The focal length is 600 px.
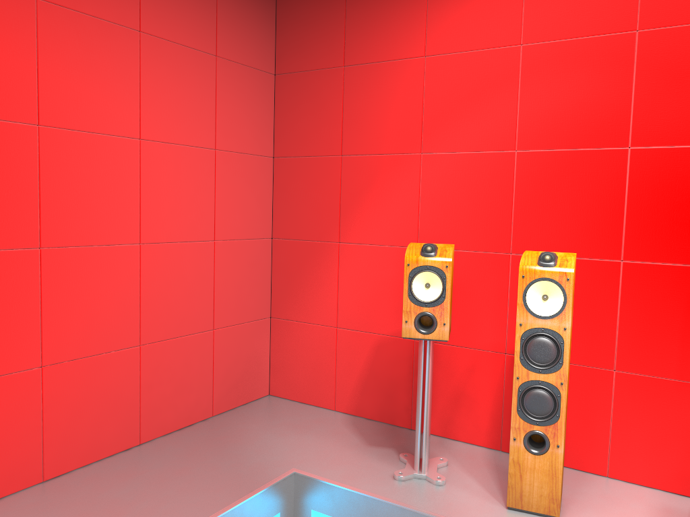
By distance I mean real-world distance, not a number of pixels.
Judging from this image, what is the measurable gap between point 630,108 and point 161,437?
108 inches

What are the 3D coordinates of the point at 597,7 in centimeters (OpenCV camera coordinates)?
(112, -112, 266)

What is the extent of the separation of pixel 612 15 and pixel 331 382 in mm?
2378

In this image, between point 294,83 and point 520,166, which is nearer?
point 520,166

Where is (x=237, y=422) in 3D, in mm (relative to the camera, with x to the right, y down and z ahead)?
(-596, 910, 3314)

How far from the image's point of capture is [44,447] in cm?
254

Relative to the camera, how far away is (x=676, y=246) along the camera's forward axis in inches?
100

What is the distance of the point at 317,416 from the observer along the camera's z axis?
345cm

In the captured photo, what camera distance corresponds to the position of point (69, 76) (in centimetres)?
252

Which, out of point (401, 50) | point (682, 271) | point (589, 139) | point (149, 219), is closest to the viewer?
point (682, 271)

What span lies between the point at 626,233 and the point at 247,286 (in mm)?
2062

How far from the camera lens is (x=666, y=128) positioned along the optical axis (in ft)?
8.33

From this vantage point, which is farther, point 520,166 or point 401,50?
point 401,50

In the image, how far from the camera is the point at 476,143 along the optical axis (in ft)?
9.81

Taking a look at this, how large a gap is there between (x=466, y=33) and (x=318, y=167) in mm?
1098

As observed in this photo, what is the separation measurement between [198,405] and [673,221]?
252 cm

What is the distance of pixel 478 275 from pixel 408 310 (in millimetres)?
596

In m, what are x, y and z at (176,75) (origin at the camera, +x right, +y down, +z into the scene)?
(-0.85, -0.92, 3.00)

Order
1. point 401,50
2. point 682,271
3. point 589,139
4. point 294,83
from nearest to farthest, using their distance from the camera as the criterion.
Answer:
1. point 682,271
2. point 589,139
3. point 401,50
4. point 294,83

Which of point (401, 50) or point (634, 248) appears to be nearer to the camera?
point (634, 248)

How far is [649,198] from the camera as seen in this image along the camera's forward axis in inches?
102

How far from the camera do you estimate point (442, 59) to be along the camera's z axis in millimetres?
3062

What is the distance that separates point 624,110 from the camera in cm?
262
